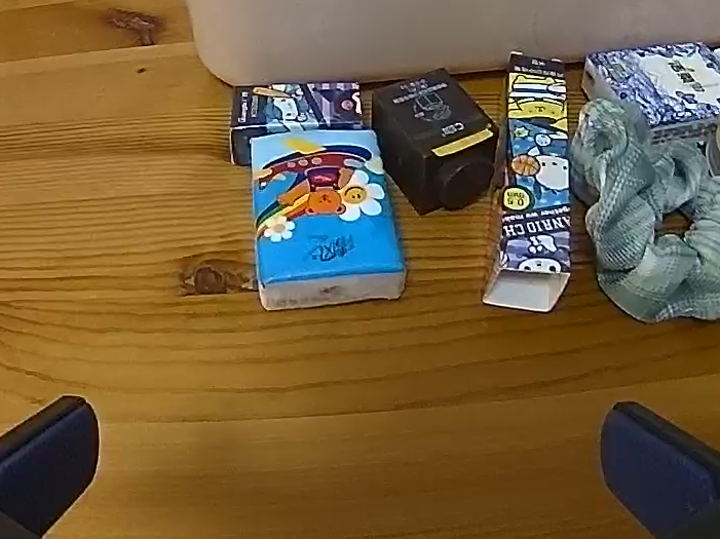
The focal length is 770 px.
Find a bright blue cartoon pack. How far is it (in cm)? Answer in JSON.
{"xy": [326, 231], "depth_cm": 25.2}
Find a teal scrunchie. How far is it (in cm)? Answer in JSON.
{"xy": [702, 272], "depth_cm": 24.2}
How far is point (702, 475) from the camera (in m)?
0.101
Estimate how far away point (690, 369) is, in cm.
24.1
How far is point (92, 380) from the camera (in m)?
0.241
